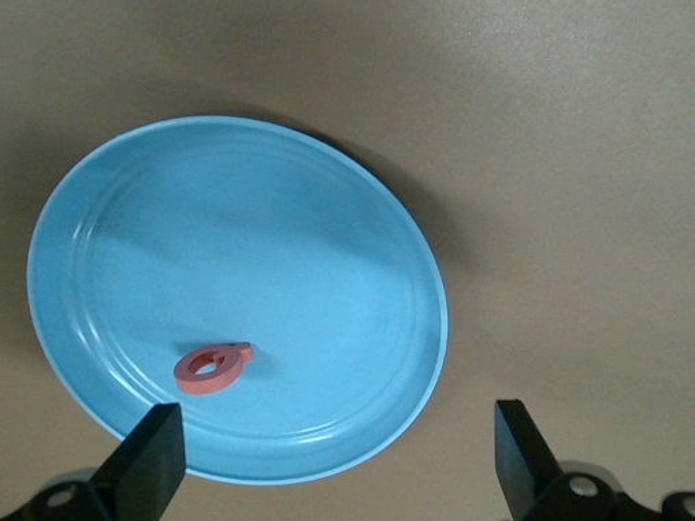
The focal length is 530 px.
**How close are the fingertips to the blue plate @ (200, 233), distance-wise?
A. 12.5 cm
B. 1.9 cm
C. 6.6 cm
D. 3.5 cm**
A. 12.5 cm

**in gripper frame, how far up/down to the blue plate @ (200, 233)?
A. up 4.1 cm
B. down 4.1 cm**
A. up 4.1 cm

